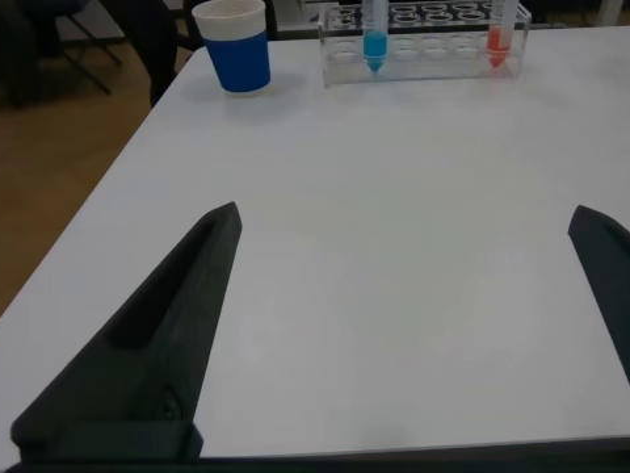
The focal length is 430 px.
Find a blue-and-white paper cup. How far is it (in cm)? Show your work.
Position in the image: (246, 47)
Edge pixels: (206, 48), (267, 43)
Apparent size = sqrt((267 - 206)**2 + (48 - 43)**2) = 61 px
Actual size ~ 6.6 cm
Depth = focal length * actual size / apparent size = 430 * 6.6 / 61 = 46.5 cm
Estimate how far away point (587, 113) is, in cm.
44.8
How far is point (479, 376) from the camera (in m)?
0.238
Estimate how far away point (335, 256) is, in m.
0.310
